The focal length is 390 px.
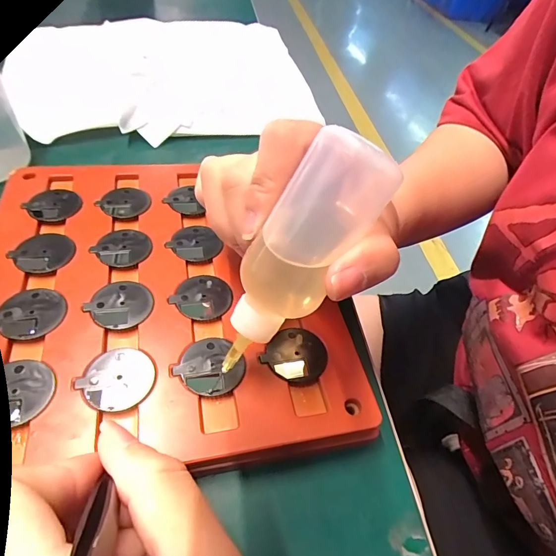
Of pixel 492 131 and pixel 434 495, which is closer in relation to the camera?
pixel 492 131

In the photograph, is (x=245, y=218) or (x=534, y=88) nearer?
(x=245, y=218)

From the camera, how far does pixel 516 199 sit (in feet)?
0.70

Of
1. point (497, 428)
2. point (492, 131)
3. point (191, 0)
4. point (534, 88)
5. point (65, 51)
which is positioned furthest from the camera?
point (191, 0)

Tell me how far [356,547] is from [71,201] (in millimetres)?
233

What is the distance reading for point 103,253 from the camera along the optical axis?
0.21 m

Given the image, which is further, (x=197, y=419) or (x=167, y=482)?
(x=197, y=419)

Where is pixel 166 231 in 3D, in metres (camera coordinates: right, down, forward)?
(-0.065, -0.027, 0.226)

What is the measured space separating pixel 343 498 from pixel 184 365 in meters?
0.09

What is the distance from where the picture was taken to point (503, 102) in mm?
274

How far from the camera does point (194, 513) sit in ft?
0.33

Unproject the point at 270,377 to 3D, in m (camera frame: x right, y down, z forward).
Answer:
(-0.003, 0.045, 0.175)

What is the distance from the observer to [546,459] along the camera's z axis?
182mm

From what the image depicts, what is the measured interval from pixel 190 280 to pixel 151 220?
2.04 inches

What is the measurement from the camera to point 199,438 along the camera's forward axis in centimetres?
15.4

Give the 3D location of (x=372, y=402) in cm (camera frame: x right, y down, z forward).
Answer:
(4.2, 5.5, 17.1)

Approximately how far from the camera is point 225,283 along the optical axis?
0.682ft

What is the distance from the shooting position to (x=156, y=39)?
0.48 meters

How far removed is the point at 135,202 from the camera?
23.9 cm

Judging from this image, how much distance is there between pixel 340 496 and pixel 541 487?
0.330ft

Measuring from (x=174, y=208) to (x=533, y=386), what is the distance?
0.22 metres

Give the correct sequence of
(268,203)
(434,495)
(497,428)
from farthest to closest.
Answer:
(434,495) → (497,428) → (268,203)

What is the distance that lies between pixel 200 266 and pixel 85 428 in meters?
0.10
